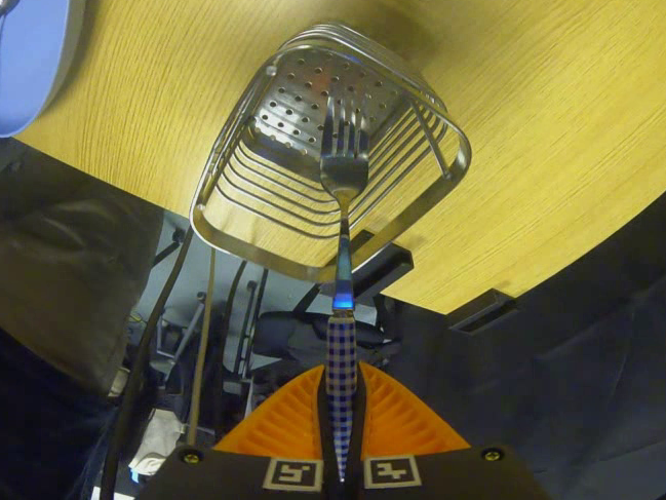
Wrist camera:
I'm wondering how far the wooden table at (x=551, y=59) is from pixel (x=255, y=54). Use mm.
about 185 millimeters
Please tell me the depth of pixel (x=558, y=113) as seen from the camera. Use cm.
about 17.6 centimeters
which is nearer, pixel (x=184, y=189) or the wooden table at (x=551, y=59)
the wooden table at (x=551, y=59)
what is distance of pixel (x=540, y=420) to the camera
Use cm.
about 54.8 centimeters
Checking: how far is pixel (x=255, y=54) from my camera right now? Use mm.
about 162 millimeters
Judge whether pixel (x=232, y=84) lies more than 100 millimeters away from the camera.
yes
